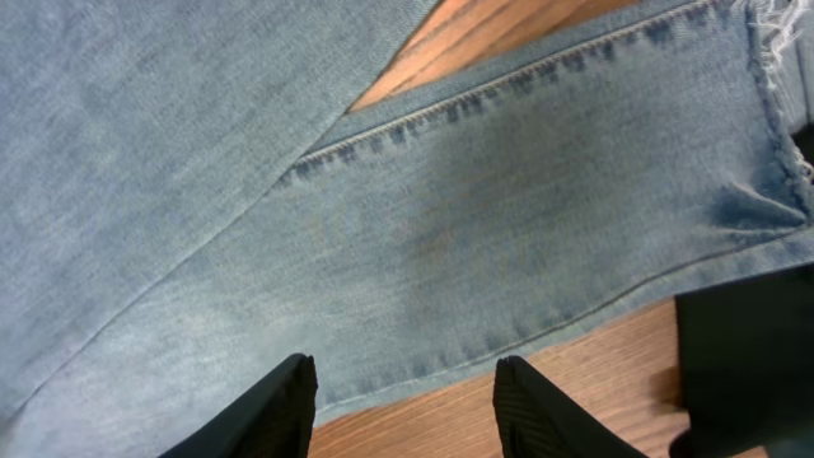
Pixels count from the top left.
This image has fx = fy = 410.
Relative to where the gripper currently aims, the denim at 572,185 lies 0.082 m to the right and 0.007 m up.
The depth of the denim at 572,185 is 0.200 m.
